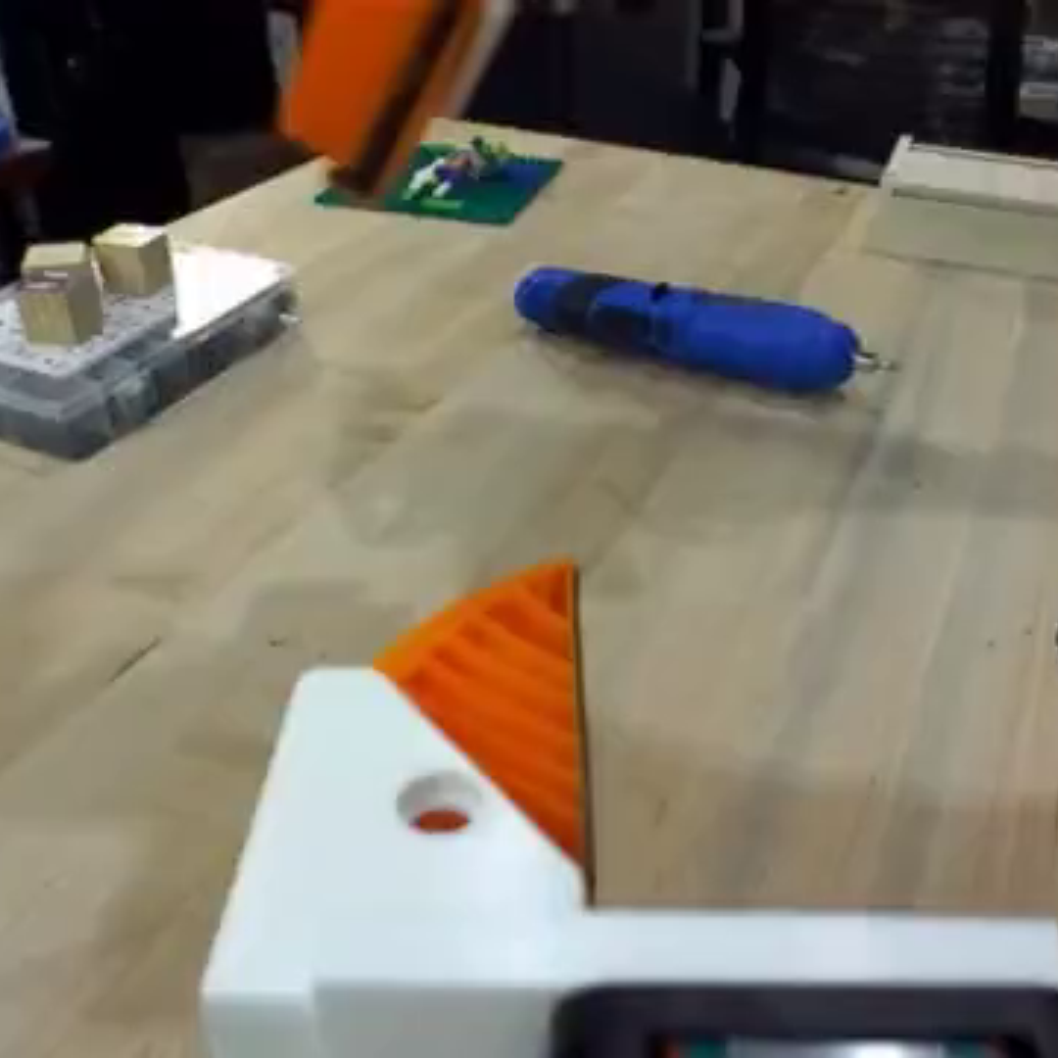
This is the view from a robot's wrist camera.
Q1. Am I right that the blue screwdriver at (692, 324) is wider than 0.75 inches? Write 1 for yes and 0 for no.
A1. 1

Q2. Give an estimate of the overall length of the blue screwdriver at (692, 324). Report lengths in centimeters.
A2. 20.7 centimeters.

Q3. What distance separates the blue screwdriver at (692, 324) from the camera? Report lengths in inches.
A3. 23.5 inches.

